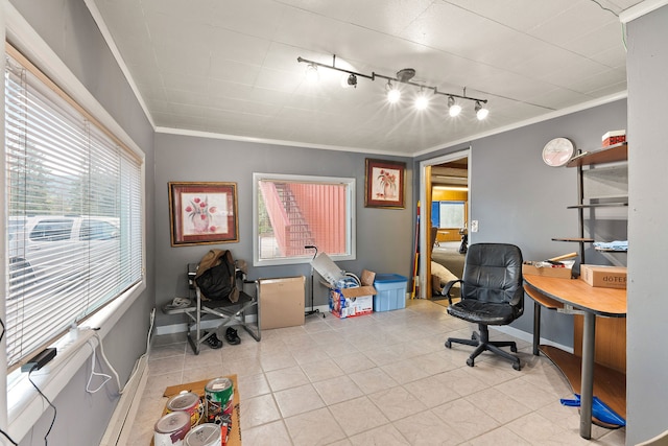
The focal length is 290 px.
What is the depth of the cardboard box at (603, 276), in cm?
213.3
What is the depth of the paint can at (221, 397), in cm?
161.6
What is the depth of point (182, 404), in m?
1.53
